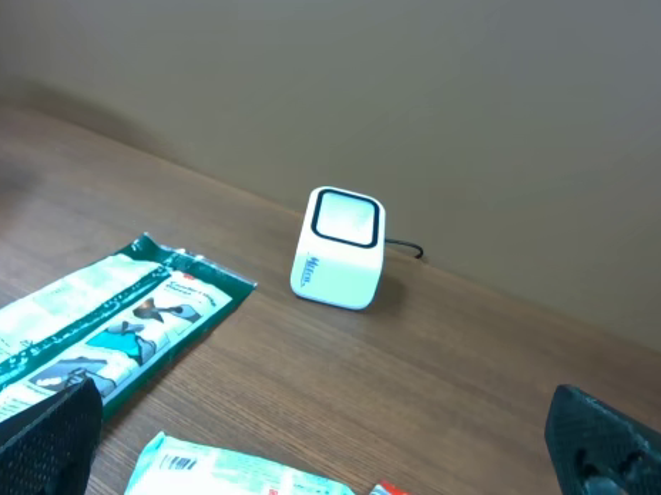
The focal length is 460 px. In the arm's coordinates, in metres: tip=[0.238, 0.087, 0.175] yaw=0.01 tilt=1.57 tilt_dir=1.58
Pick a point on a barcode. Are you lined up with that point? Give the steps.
Barcode: pixel (175, 464)
Spot straight below the gripper: below the picture
Offset right in the picture ≈ -0.045 m
Offset up in the picture ≈ 0.107 m
Picture right, in the arm's axes = (cos(yaw), sin(yaw)) = (cos(0.01), sin(0.01)) = (1.000, 0.010)
Picture up, in the arm's axes = (-sin(yaw), cos(yaw)) = (-0.010, 1.000)
Move = offset right × picture right + offset up × picture up = -0.045 × (1.000, 0.010) + 0.107 × (-0.010, 1.000) = (-0.046, 0.107) m
Target = tip + move = (0.238, 0.087) + (-0.046, 0.107) = (0.192, 0.194) m
Length of the move = √((-0.046)² + 0.107²) = 0.116 m
Lined up (within 0.02 m)? 0.116 ≥ 0.02, so no
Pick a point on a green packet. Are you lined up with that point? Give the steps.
Green packet: pixel (106, 325)
Spot straight below the gripper: below the picture
Offset right in the picture ≈ -0.130 m
Offset up in the picture ≈ 0.219 m
Picture right, in the arm's axes = (cos(yaw), sin(yaw)) = (cos(0.01), sin(0.01)) = (1.000, 0.010)
Picture up, in the arm's axes = (-sin(yaw), cos(yaw)) = (-0.010, 1.000)
Move = offset right × picture right + offset up × picture up = -0.130 × (1.000, 0.010) + 0.219 × (-0.010, 1.000) = (-0.132, 0.218) m
Target = tip + move = (0.238, 0.087) + (-0.132, 0.218) = (0.106, 0.305) m
Length of the move = √((-0.132)² + 0.218²) = 0.255 m
Lined up (within 0.02 m)? 0.255 ≥ 0.02, so no
